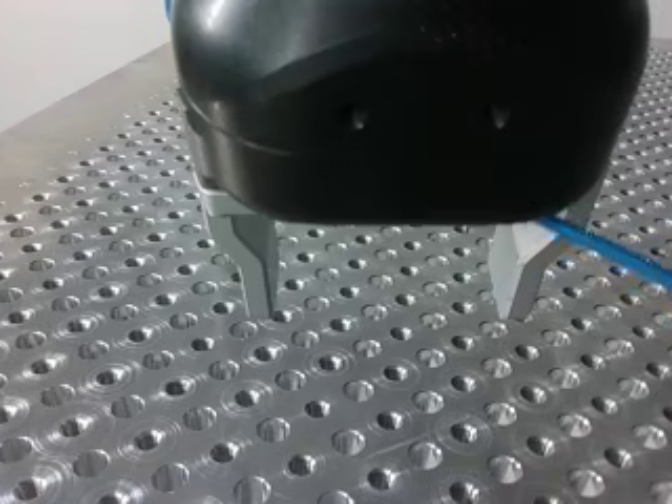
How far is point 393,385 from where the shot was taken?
0.184 m

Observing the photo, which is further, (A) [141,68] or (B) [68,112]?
(A) [141,68]

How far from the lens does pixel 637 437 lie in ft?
0.564

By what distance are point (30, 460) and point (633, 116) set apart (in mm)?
409

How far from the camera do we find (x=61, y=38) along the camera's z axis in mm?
1252

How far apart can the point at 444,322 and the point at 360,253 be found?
0.165 ft

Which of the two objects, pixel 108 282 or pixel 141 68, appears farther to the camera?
pixel 141 68

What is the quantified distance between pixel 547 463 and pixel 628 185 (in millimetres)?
206

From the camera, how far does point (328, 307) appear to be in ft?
0.711

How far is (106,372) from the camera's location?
0.184 meters

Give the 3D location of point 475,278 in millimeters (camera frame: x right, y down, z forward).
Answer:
(52, 10, 239)

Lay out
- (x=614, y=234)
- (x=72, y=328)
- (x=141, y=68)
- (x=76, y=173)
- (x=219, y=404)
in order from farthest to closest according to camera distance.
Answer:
1. (x=141, y=68)
2. (x=76, y=173)
3. (x=614, y=234)
4. (x=72, y=328)
5. (x=219, y=404)

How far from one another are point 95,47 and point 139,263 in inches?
45.45

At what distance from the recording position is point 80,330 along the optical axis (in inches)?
7.87

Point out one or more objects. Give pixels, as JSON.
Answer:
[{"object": "cable", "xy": [668, 280]}]

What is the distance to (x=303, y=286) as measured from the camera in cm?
22.7

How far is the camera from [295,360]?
0.192 metres

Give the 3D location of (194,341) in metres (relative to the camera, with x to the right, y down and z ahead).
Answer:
(-0.044, 0.028, 0.198)
